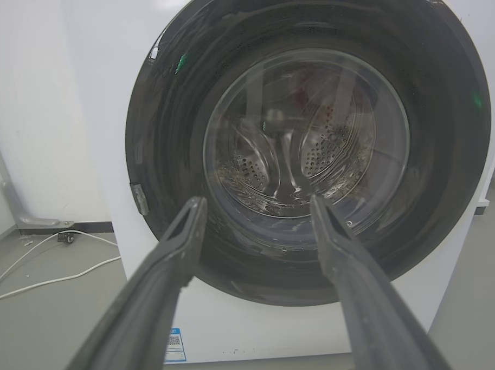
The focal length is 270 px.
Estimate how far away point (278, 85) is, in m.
0.38
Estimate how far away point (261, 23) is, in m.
0.30
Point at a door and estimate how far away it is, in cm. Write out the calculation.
Pixel: (438, 136)
Edge pixels: (126, 153), (486, 153)
Size in the image = 486 − 126 = 360 px
Actual size ≈ 49.3 cm
Depth = focal length × actual size / size in the image = 270 × 49.3 / 360 = 37.0 cm
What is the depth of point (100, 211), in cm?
107.7
